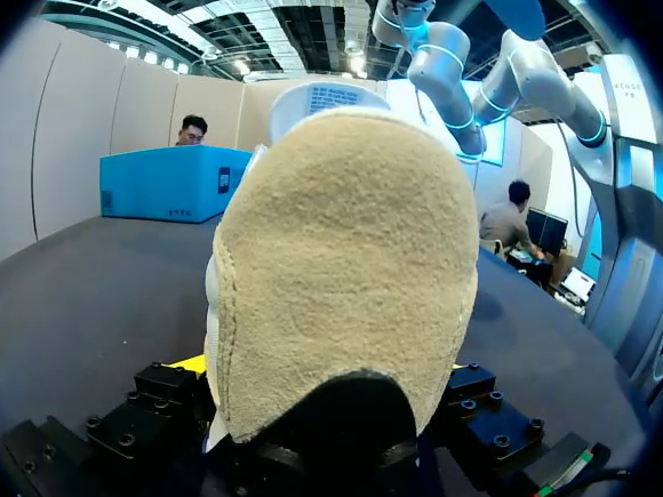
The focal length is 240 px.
[request] how far away is the spot at pixel (125, 154) from the camera in this shot
a: 192 mm b: 325 mm c: 113 mm
[reply] b: 325 mm
[request] The spot at pixel (306, 104) and the spot at pixel (434, 367): which is further from the camera?
a: the spot at pixel (434, 367) b: the spot at pixel (306, 104)
[reply] b: the spot at pixel (306, 104)
[request] Check whether the distance from the camera to the spot at pixel (237, 106) is below 900 mm.
a: No b: Yes
[reply] a: No
[request] How far is the spot at pixel (268, 62) from me, looking through this camera?
a: 8235 mm b: 4948 mm c: 13706 mm d: 22810 mm
[reply] b: 4948 mm
[request] depth of the spot at pixel (125, 243)
a: 130 mm b: 254 mm
[reply] b: 254 mm
[request] What is the depth value of the spot at pixel (426, 293)?
a: 35 mm b: 108 mm c: 51 mm d: 74 mm
[reply] c: 51 mm
